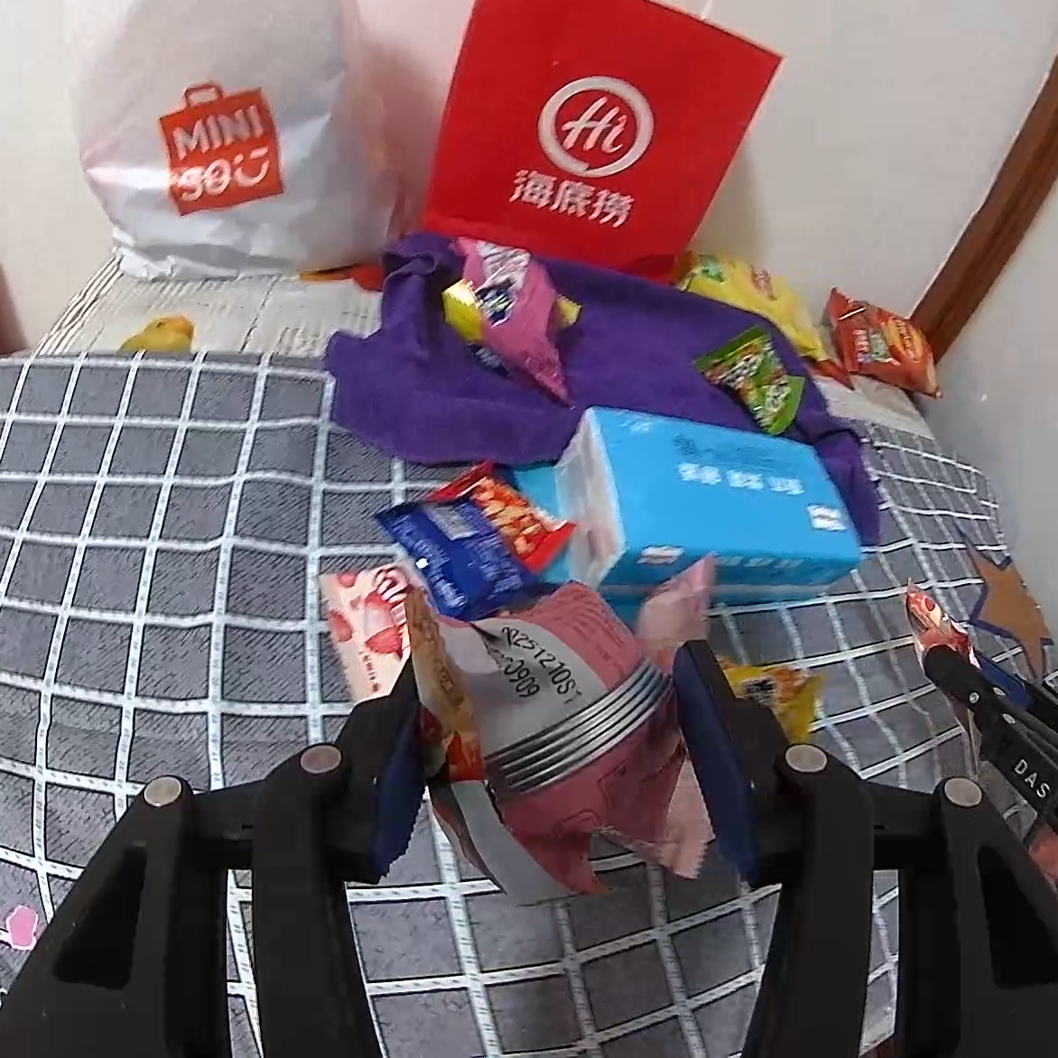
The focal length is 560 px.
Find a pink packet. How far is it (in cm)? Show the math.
Position in the image: (513, 290)
Edge pixels: (483, 329), (557, 306)
Size in the image = √((557 − 483)² + (329 − 306)²) = 77 px
Actual size ≈ 4.7 cm
Distance from the camera = focal length × actual size ÷ size in the image = 560 × 4.7 ÷ 77 = 34.2 cm
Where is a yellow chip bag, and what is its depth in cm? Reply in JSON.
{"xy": [784, 689], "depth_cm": 20.9}
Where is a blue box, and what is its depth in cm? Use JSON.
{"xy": [658, 493], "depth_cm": 24.9}
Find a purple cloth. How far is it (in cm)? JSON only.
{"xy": [412, 387], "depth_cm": 26.9}
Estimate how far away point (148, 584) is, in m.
0.199
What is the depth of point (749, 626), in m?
0.291
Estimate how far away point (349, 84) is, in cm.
26.5
